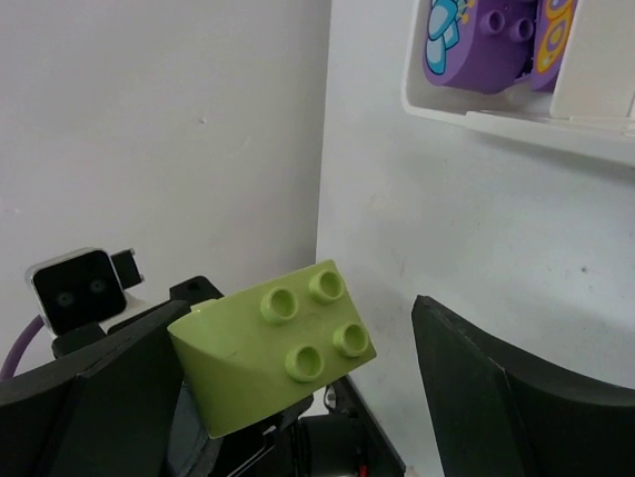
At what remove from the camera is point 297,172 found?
2.263ft

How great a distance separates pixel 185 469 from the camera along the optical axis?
14.9cm

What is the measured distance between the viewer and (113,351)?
9.6 cm

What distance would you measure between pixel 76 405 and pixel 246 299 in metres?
0.049

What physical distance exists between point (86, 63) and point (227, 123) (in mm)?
194

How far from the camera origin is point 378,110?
425 millimetres

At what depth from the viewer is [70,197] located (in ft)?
1.986

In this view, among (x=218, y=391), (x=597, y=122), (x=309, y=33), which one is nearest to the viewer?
(x=218, y=391)

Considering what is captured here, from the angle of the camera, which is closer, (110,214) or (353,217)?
(353,217)

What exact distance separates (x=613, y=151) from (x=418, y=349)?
0.260ft

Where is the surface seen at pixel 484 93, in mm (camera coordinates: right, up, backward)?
(82, 71, -216)

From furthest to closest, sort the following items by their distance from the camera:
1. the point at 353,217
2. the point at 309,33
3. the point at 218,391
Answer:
the point at 309,33 → the point at 353,217 → the point at 218,391

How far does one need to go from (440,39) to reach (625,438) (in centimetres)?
19.8

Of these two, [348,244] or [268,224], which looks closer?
[348,244]

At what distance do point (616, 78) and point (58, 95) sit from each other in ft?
2.040

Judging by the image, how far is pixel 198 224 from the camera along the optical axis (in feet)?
2.181

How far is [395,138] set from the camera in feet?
1.277

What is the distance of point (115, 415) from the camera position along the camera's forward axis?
9.2cm

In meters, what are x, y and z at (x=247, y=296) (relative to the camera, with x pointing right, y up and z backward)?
(-0.019, -0.016, -0.118)

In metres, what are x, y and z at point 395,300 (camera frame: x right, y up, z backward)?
(0.069, -0.056, -0.391)

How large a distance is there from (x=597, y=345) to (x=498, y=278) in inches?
2.81

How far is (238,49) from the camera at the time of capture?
623mm
